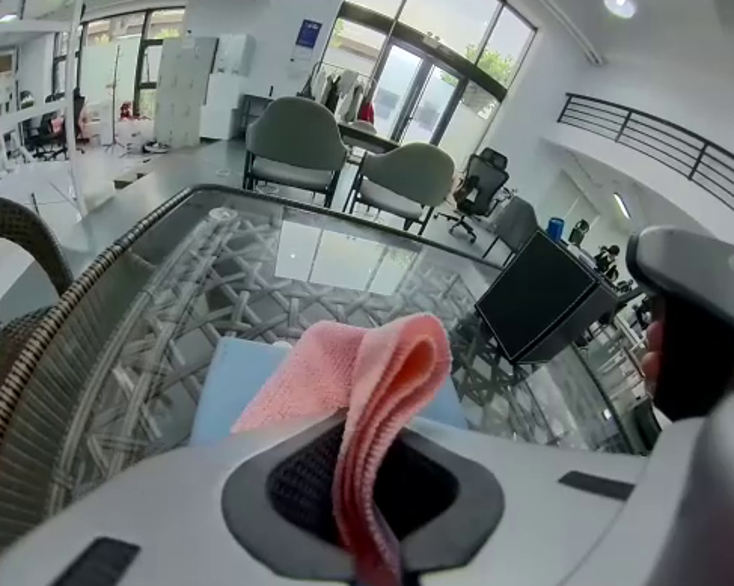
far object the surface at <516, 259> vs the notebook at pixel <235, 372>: surface at <516, 259>
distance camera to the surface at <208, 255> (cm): 18.0
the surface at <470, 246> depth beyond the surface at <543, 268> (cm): 265.0
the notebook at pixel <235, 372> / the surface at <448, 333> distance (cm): 20.1
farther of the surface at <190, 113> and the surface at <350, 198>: surface at <190, 113>
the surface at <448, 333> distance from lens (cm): 23.3
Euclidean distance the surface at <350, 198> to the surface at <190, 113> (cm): 365.8
